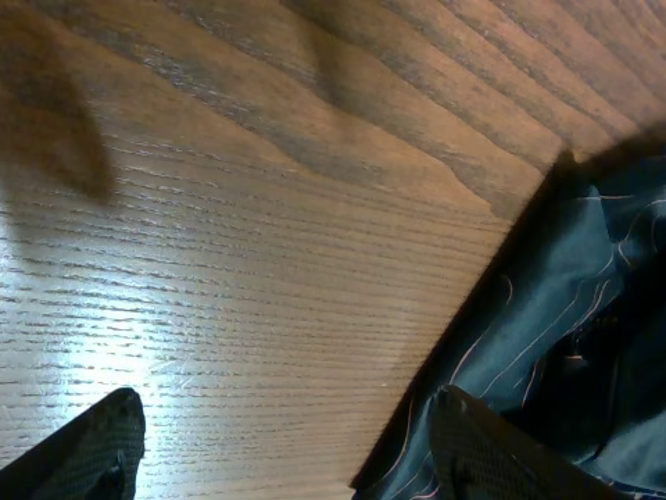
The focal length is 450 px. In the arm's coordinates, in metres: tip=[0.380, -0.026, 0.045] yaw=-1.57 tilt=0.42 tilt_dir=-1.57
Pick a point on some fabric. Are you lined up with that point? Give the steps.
Fabric: pixel (612, 270)
Spot straight below the gripper: (212, 284)
Offset right in the image ≈ 0.171 m
Offset up in the image ≈ -0.020 m, after correcting for the viewing angle (in raw pixels, the point is above the landing spot)
Image right, in the arm's axes = (cos(yaw), sin(yaw)) = (cos(-1.57), sin(-1.57)) = (0.001, -1.000)
Image up, in the arm's axes = (-sin(yaw), cos(yaw)) = (1.000, 0.001)
Move = offset right × image right + offset up × image up = 0.171 × (0.001, -1.000) + (-0.020) × (1.000, 0.001) = (-0.020, -0.171) m
Goal = tip + move = (0.380, -0.026) + (-0.020, -0.171) = (0.360, -0.197) m
Distance to move = √((-0.020)² + (-0.171)²) = 0.172 m
Lined up (within 0.02 m)? 0.172 ≥ 0.02, so no
